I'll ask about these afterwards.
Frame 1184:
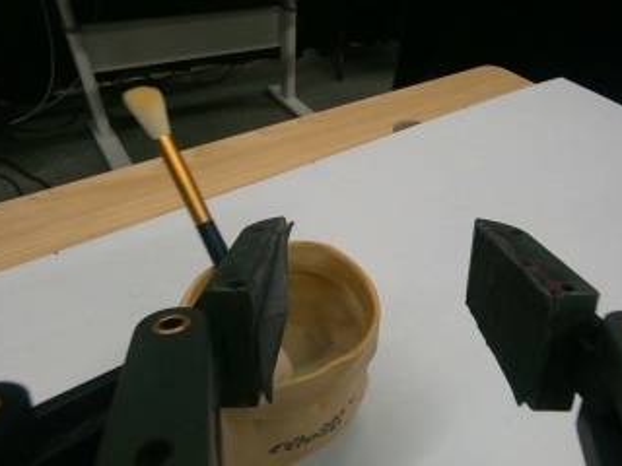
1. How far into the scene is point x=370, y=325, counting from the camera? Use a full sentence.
The distance between the camera and point x=370, y=325 comes out to 17 cm.
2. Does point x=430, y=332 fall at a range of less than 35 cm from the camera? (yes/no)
yes
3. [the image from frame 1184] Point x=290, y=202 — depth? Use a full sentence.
Point x=290, y=202 lies at roughly 33 cm from the camera.
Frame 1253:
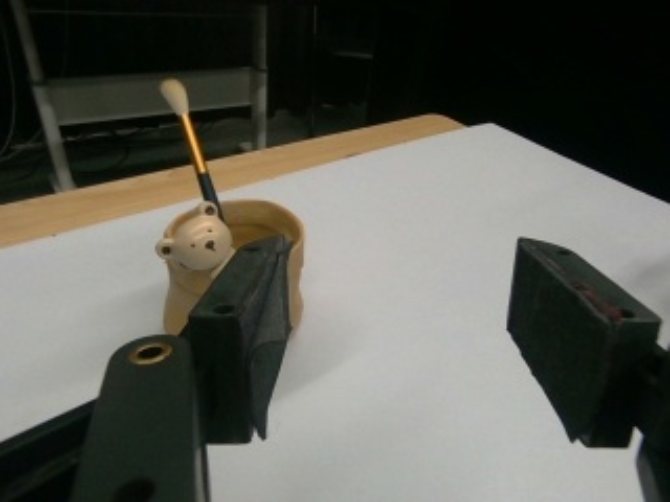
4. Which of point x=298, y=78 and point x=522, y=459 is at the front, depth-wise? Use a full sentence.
Comparing point x=298, y=78 and point x=522, y=459, the smaller distance from the camera belongs to point x=522, y=459.
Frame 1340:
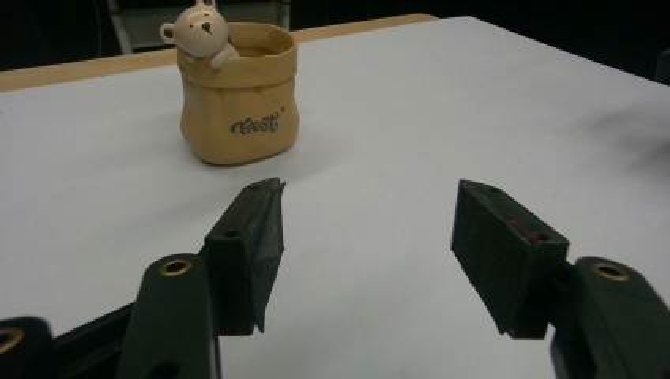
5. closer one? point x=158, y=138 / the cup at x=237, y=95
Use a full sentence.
The nearer to the camera, of point x=158, y=138 and the cup at x=237, y=95, is the cup at x=237, y=95.
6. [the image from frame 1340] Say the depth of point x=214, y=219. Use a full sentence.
The image puts point x=214, y=219 at a depth of 21 cm.
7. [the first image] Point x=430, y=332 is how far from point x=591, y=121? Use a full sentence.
The segment joining point x=591, y=121 and point x=430, y=332 has a length of 37 cm.
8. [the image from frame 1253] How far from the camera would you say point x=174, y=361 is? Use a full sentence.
Point x=174, y=361 lies at roughly 7 cm from the camera.
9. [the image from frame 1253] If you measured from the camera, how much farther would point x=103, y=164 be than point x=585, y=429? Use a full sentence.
Point x=103, y=164 sits deeper in the scene than point x=585, y=429, by 175 cm.
